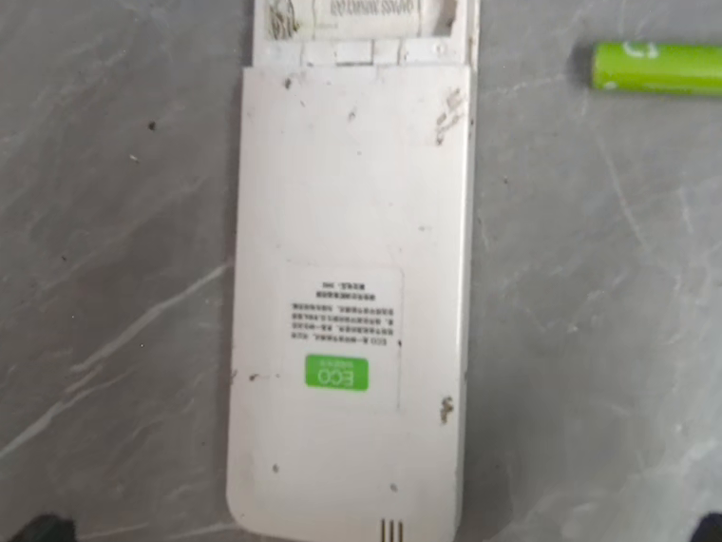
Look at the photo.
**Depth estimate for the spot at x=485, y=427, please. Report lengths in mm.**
around 157 mm

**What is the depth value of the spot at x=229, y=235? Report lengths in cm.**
around 17 cm

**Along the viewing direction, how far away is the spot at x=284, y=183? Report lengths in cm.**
around 15 cm

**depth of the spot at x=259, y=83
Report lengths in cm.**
around 15 cm

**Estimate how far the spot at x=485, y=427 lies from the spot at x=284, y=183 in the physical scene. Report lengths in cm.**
around 7 cm

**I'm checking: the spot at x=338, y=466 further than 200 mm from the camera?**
no

